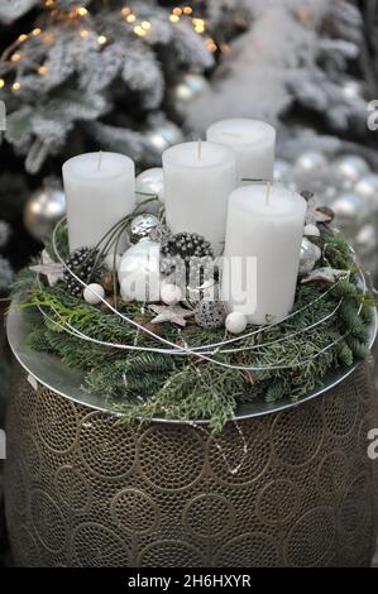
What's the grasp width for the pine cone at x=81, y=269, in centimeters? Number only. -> 4.7
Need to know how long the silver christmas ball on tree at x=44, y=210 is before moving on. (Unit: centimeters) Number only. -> 7.7
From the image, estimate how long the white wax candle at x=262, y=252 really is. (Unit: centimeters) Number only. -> 12.4
